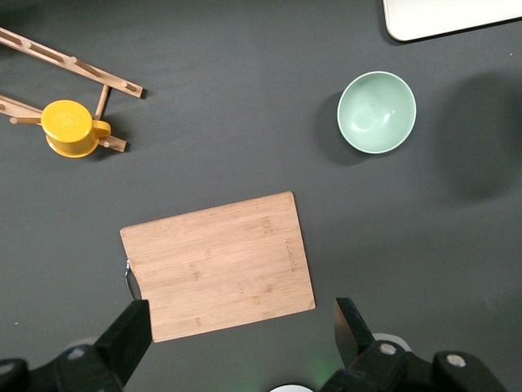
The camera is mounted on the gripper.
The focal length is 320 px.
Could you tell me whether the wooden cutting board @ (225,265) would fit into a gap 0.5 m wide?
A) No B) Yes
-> B) Yes
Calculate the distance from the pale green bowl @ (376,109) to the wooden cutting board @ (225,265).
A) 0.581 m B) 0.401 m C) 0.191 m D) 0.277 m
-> B) 0.401 m
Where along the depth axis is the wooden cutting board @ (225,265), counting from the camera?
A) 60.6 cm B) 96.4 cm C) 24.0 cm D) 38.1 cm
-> A) 60.6 cm
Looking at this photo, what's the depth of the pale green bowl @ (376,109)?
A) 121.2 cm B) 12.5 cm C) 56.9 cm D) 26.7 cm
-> C) 56.9 cm
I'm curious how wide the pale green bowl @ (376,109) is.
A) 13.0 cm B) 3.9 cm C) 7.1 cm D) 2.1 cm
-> A) 13.0 cm
